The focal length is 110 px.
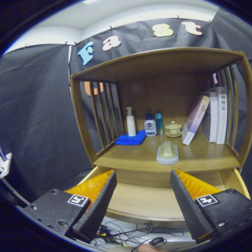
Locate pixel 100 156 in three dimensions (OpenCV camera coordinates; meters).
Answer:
(-0.116, 0.145, 0.462)

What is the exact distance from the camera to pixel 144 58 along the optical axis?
0.914 feet

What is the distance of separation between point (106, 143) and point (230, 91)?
60.6cm

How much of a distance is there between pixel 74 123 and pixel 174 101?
43.53 inches

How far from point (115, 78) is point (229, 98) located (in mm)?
515

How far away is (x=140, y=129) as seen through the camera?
2.230 ft

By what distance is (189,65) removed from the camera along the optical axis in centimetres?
31.8

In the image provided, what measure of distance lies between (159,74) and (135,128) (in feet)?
1.180

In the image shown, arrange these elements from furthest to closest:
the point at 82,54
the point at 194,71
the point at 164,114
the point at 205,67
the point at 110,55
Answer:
the point at 82,54 > the point at 110,55 > the point at 164,114 > the point at 194,71 > the point at 205,67

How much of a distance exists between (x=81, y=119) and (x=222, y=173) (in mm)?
590

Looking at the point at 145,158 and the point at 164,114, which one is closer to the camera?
the point at 145,158

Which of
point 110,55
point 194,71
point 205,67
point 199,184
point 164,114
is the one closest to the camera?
point 199,184

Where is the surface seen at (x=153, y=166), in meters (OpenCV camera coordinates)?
(0.083, 0.152, 0.332)

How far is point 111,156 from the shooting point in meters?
0.462

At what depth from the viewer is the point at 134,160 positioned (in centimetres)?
39.4

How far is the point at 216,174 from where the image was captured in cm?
30.0

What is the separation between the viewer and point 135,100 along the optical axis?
2.078 feet

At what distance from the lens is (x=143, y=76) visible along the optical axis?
20.24 inches

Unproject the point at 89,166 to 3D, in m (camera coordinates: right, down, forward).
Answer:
(-0.500, 0.584, 1.325)

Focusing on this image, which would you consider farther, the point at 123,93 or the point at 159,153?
the point at 123,93

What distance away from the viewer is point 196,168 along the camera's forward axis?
0.262 m

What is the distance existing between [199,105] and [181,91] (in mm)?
181

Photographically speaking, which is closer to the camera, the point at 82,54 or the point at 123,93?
the point at 123,93
